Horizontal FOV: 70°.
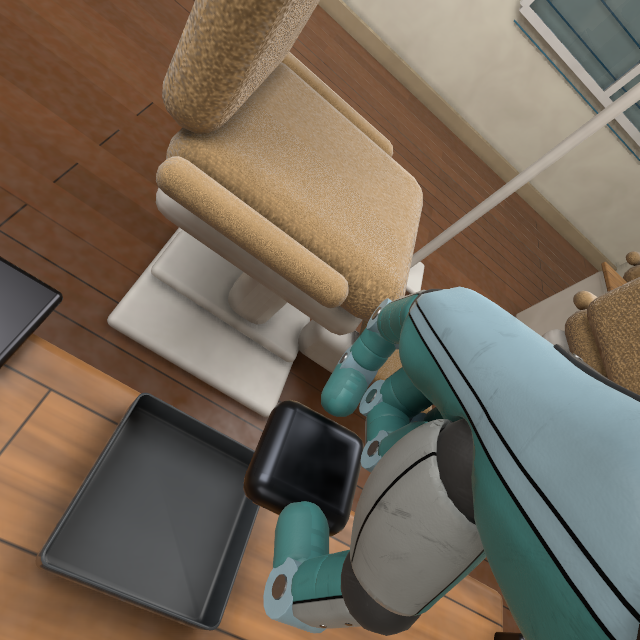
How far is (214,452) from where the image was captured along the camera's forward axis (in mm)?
558

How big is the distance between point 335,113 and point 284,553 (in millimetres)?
1388

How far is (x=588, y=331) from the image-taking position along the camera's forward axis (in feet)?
6.12

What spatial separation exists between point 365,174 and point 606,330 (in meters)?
1.15

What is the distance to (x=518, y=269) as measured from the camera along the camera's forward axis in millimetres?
3520

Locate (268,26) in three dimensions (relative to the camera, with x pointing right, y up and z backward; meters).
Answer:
(-0.091, 0.517, -0.797)

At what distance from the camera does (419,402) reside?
0.17 metres

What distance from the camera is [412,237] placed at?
4.277 ft

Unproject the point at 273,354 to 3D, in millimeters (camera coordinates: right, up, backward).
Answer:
(-179, -133, -1741)

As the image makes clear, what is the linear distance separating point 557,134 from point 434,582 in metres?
4.56

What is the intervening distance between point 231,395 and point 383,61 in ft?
10.99

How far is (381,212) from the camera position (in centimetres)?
124.7

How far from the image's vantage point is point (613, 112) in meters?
1.73

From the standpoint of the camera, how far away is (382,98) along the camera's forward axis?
3.49 meters

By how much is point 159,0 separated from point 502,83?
105.33 inches

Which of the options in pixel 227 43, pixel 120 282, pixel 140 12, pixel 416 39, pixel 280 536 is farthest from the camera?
pixel 416 39

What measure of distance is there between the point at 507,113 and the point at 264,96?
11.124 feet

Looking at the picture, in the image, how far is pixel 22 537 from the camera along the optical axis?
42.2 cm

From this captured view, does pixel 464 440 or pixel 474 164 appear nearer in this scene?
pixel 464 440

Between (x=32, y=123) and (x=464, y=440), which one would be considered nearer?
(x=464, y=440)

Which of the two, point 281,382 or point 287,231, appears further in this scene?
point 281,382

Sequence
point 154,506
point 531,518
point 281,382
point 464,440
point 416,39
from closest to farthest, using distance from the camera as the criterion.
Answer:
1. point 531,518
2. point 464,440
3. point 154,506
4. point 281,382
5. point 416,39

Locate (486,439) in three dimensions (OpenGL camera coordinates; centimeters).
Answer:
(3.1, -2.3, -8.6)
